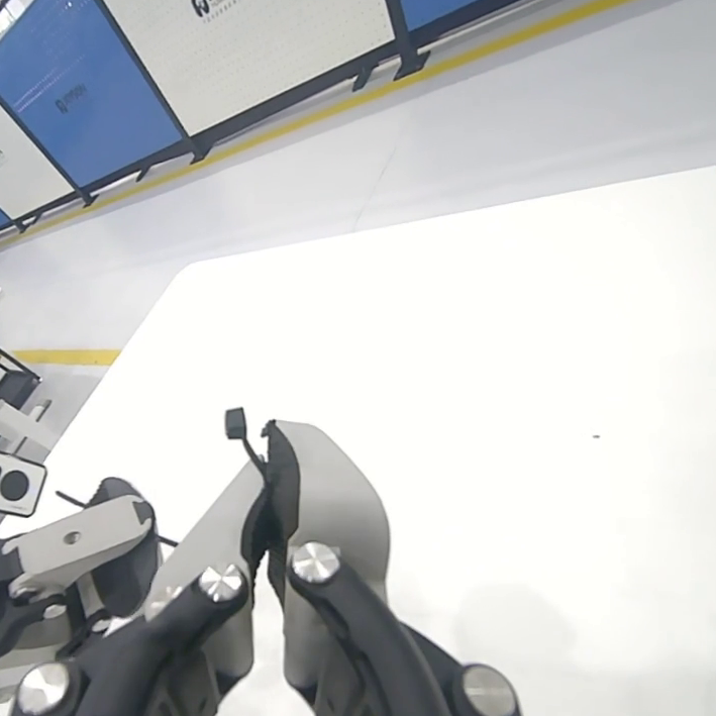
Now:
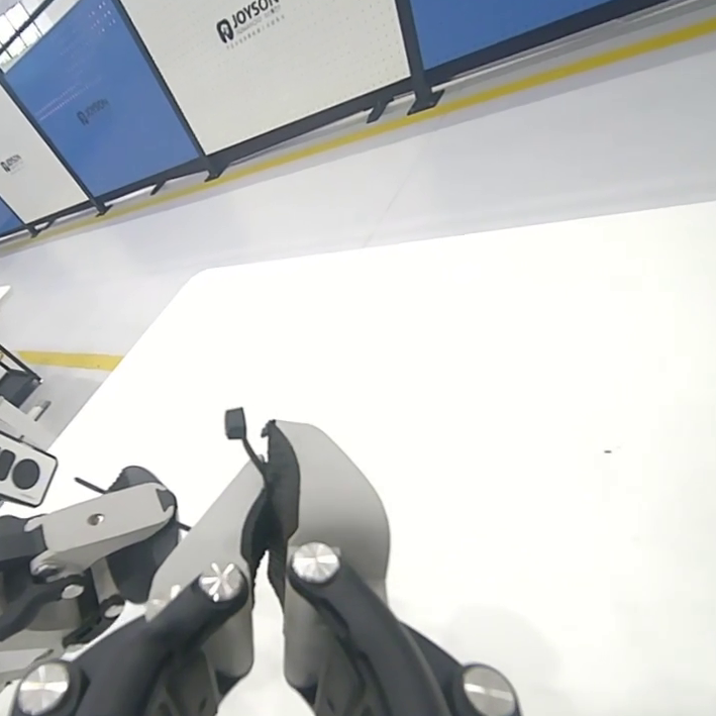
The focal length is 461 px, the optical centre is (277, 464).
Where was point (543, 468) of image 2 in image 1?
[541, 451]
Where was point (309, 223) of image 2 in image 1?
[299, 201]
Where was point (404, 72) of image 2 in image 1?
[388, 35]
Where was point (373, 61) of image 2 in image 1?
[355, 25]
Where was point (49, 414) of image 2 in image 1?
[51, 414]
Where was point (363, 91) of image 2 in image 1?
[346, 58]
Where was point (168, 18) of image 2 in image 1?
out of view
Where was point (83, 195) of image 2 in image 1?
[68, 186]
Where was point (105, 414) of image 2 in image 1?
[104, 415]
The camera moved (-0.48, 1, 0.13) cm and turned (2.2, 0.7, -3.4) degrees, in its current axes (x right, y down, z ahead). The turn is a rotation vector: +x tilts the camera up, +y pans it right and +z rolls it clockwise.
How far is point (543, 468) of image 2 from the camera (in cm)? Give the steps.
In image 1: (541, 451)
Lens distortion: small
With the camera's turn undone = (541, 451) rotated by (-2.2, -0.7, 3.4) degrees = (533, 484)
Disparity in y = 484 - 468 = 16 px
Pixels from centre = 484 - 464 = 20 px
Depth = (focal length * move down - pixels from centre * move ahead) / disparity = (461 * 1 - 20 * 0.13) / 16 = (461 - 2.6) / 16 = 458.4 / 16 = 28.6 cm
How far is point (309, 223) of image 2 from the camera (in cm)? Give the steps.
In image 1: (299, 201)
Lens distortion: small
With the camera's turn undone = (299, 201) rotated by (-2.2, -0.7, 3.4) degrees = (308, 226)
Disparity in y = 226 - 223 = 3 px, too small to triangulate
Depth ≈ 198.9 cm
